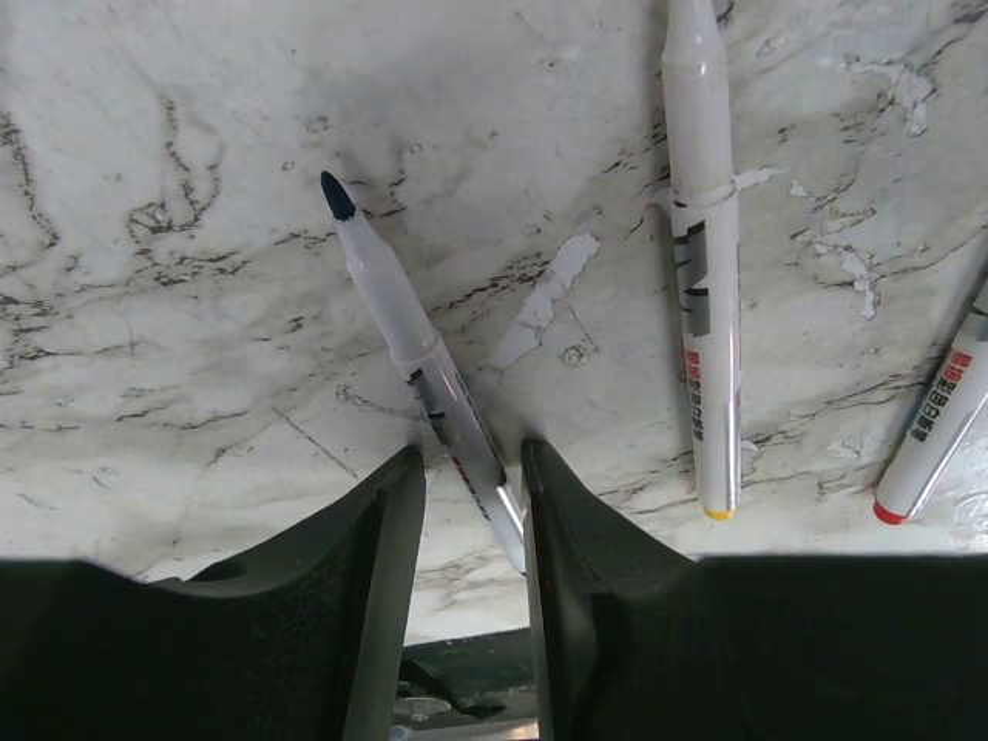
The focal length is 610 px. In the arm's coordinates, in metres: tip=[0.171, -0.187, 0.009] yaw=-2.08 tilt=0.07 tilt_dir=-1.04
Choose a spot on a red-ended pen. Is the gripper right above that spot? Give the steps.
Red-ended pen: at (934, 440)
Spot straight below the gripper: (470, 453)
Error right in the image ≈ 0.105 m
Error up in the image ≈ 0.014 m
Image right, in the arm's axes = (cos(yaw), sin(yaw)) = (cos(-2.08), sin(-2.08)) = (-0.487, -0.873)
Image up, in the arm's axes = (-sin(yaw), cos(yaw)) = (0.873, -0.487)
Move = error right * image right + error up * image up = 0.105 * (-0.487, -0.873) + 0.014 * (0.873, -0.487) = (-0.039, -0.098) m
New position = tip + move = (0.171, -0.187) + (-0.039, -0.098) = (0.132, -0.285) m
Distance to move = sqrt((-0.039)^2 + (-0.098)^2) = 0.105 m
Lined up (within 0.02 m)? 0.105 >= 0.02, so no
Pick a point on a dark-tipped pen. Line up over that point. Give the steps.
Dark-tipped pen: at (405, 332)
Spot straight below the gripper: (470, 453)
Error right in the image ≈ -0.010 m
Error up in the image ≈ 0.047 m
Image right, in the arm's axes = (cos(yaw), sin(yaw)) = (cos(-2.08), sin(-2.08)) = (-0.487, -0.873)
Image up, in the arm's axes = (-sin(yaw), cos(yaw)) = (0.873, -0.487)
Move = error right * image right + error up * image up = -0.010 * (-0.487, -0.873) + 0.047 * (0.873, -0.487) = (0.046, -0.014) m
New position = tip + move = (0.171, -0.187) + (0.046, -0.014) = (0.217, -0.201) m
Distance to move = sqrt(0.046^2 + (-0.014)^2) = 0.048 m
Lined up already (within 0.02 m)? 0.048 >= 0.02, so no
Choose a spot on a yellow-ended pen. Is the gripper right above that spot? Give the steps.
Yellow-ended pen: at (703, 278)
Spot straight below the gripper: (470, 453)
Error right in the image ≈ 0.039 m
Error up in the image ≈ 0.061 m
Image right, in the arm's axes = (cos(yaw), sin(yaw)) = (cos(-2.08), sin(-2.08)) = (-0.487, -0.873)
Image up, in the arm's axes = (-sin(yaw), cos(yaw)) = (0.873, -0.487)
Move = error right * image right + error up * image up = 0.039 * (-0.487, -0.873) + 0.061 * (0.873, -0.487) = (0.034, -0.064) m
New position = tip + move = (0.171, -0.187) + (0.034, -0.064) = (0.205, -0.251) m
Distance to move = sqrt(0.034^2 + (-0.064)^2) = 0.072 m
Lined up (within 0.02 m)? 0.072 >= 0.02, so no
